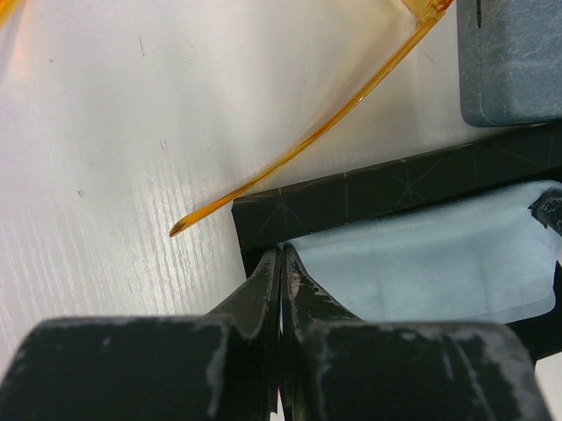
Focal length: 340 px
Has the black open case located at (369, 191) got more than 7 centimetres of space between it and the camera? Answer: Yes
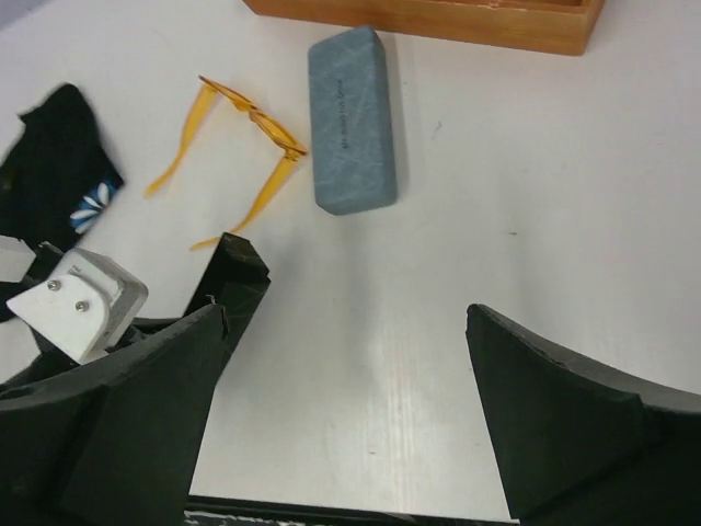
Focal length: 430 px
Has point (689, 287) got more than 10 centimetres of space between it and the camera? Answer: Yes
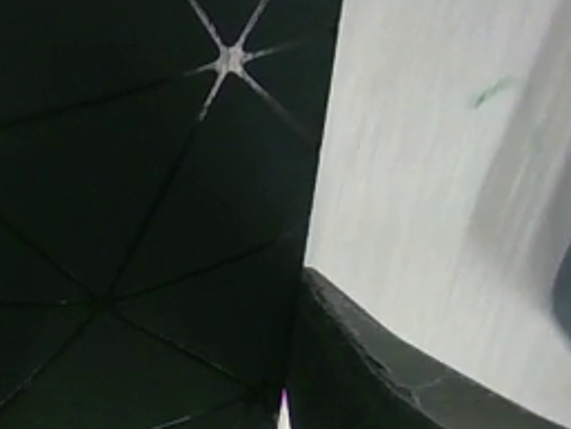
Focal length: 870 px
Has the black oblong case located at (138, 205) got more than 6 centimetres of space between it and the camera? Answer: Yes
